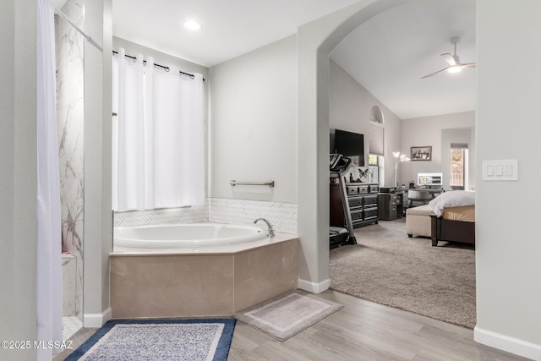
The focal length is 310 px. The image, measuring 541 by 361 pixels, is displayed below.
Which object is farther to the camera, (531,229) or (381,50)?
(381,50)

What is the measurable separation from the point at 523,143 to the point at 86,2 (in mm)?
2950

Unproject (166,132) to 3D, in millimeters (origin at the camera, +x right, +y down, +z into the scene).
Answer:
(-1175, -542, 3502)

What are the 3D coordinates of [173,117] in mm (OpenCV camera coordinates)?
(-1104, -714, 3549)

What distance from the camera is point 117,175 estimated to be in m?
3.09

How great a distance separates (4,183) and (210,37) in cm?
262

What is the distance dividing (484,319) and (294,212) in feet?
5.51

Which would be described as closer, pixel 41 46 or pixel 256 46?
pixel 41 46

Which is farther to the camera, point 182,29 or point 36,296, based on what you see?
point 182,29

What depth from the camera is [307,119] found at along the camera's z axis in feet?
9.41

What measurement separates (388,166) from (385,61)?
3445mm

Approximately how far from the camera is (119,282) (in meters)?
2.26

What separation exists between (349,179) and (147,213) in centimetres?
421

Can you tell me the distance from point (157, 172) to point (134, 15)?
1541 mm

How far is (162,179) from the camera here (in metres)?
3.49

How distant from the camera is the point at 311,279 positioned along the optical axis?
9.36ft

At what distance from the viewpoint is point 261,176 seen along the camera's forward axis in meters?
3.46

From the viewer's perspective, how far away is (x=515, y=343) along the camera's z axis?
1808 millimetres

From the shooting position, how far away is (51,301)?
1414 mm

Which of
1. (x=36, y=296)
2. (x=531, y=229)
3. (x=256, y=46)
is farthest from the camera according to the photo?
(x=256, y=46)

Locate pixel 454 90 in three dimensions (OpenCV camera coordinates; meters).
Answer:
(4.12, -2.01, 6.97)

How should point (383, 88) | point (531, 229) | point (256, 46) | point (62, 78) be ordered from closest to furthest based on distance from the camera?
point (531, 229)
point (62, 78)
point (256, 46)
point (383, 88)

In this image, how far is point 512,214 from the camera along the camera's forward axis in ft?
5.94
